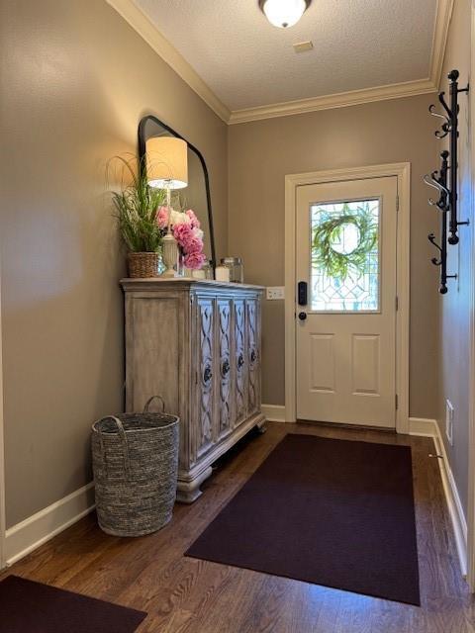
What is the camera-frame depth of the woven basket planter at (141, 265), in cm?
224.2
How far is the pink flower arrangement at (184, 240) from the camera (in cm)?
242.0
